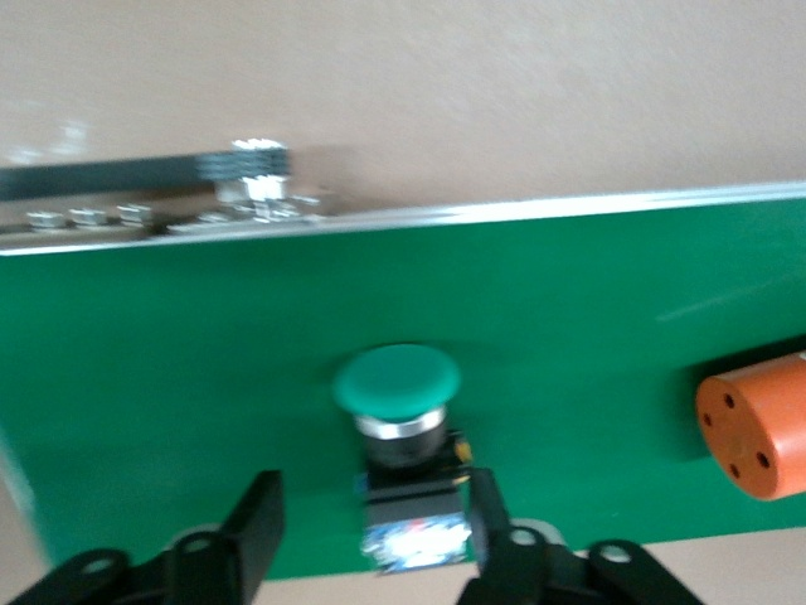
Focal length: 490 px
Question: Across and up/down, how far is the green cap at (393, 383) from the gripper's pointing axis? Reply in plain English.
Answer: Move the gripper 0.6cm right and 3.5cm up.

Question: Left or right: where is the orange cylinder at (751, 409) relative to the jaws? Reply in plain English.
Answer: Right for the orange cylinder at (751, 409).

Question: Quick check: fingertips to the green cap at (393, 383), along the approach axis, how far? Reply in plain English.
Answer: Around 0.8cm to go.

